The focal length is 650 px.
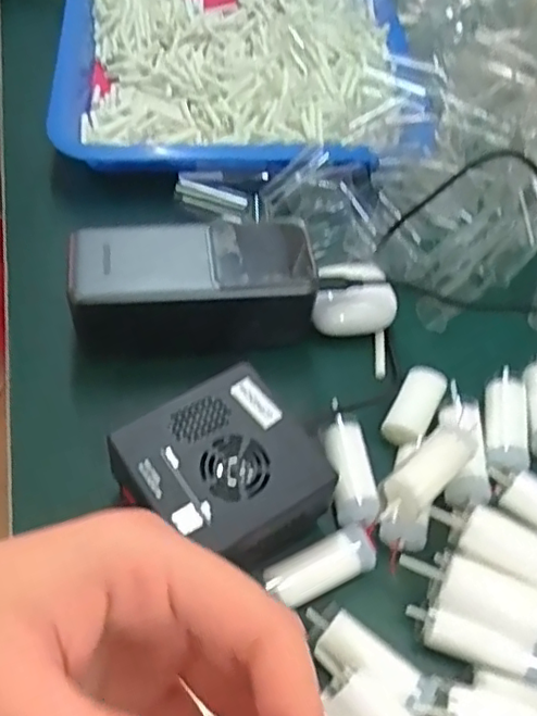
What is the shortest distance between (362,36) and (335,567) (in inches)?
16.44

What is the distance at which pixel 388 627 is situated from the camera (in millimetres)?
292

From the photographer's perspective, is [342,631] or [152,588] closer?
[152,588]

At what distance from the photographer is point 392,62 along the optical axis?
0.50 meters

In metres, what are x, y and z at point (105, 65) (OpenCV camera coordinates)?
(-0.127, -0.226, 0.507)

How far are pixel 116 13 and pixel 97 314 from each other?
1.061 feet

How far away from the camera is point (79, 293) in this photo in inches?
12.87

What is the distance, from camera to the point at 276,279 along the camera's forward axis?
34.2cm

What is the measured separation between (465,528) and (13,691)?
21.6 centimetres

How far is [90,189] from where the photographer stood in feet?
1.54

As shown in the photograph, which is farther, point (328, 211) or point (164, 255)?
point (328, 211)

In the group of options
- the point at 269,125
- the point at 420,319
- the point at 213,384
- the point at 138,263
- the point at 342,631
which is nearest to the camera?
the point at 342,631

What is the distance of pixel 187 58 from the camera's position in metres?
0.53

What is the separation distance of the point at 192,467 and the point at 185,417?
2.5cm

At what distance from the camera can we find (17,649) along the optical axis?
133mm

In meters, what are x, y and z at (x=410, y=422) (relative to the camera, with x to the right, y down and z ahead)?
(0.073, 0.033, 0.338)

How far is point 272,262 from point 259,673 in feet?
0.79

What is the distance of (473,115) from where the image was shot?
441mm

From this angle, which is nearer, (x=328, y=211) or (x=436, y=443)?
(x=436, y=443)

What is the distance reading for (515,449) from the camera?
1.074 ft

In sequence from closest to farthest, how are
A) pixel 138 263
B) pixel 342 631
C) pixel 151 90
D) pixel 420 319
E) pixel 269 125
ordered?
pixel 342 631
pixel 138 263
pixel 420 319
pixel 269 125
pixel 151 90

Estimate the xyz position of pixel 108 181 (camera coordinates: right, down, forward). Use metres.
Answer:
(-0.113, -0.123, 0.455)

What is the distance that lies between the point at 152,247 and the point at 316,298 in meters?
0.09
